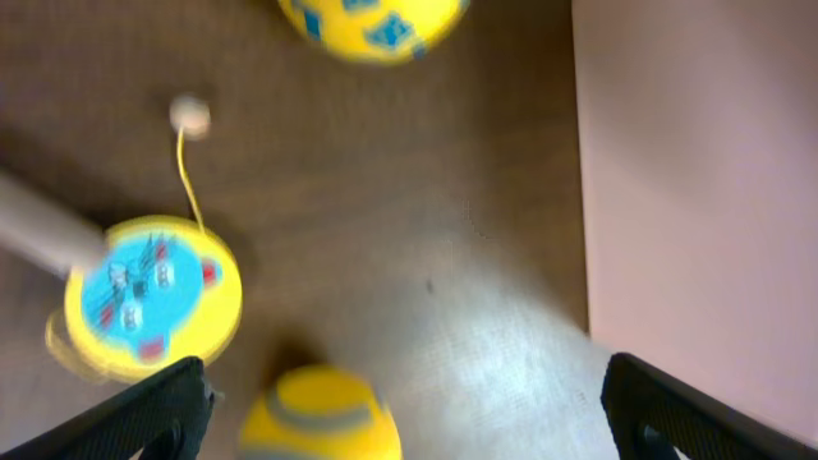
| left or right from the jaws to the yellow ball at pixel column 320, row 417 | left |
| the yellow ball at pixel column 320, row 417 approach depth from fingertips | 2.4 cm |
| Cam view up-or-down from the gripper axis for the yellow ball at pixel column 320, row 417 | down |
